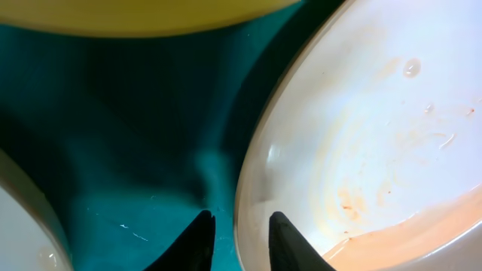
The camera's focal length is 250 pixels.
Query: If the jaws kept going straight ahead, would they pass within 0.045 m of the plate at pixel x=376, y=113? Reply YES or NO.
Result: NO
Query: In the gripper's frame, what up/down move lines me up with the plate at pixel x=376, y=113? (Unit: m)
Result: up by 0.039 m
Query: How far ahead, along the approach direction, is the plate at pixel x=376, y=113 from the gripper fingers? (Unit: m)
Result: 0.017 m
